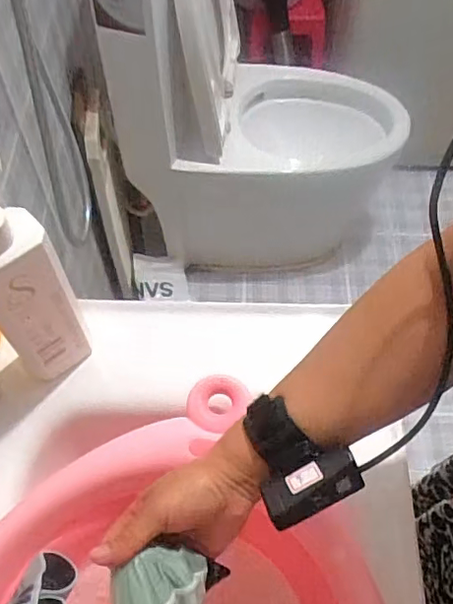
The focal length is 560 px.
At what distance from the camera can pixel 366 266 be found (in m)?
1.64

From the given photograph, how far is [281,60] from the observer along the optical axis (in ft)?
6.12

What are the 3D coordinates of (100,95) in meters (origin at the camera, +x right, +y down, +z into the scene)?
(-0.254, -0.415, 1.240)

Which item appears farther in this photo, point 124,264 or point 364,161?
point 124,264

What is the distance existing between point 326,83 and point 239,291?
1.868 ft

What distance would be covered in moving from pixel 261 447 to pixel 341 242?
135.4cm

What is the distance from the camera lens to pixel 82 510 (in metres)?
0.49

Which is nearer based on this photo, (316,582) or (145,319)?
(316,582)

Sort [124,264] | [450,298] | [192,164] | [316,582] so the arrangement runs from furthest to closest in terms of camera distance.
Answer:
[124,264] > [192,164] > [316,582] > [450,298]

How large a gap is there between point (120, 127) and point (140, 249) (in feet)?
1.34

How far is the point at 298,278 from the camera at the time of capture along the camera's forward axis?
5.360 feet

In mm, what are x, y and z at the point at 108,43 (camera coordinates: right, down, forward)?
(-212, -463, 1120)

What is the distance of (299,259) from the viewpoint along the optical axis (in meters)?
1.68

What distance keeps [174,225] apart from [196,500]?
122.2 centimetres

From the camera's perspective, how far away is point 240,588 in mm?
509

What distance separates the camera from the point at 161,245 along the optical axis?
1625 mm

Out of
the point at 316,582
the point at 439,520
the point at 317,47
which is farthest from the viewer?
the point at 317,47

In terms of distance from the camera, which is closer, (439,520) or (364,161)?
(439,520)

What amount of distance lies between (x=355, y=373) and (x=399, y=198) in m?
1.39

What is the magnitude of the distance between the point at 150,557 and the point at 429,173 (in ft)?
5.27

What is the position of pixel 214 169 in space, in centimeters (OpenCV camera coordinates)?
(-2.4, -28.9, 132.4)

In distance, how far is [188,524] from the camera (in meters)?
0.39

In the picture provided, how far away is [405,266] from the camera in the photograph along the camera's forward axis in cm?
39.4
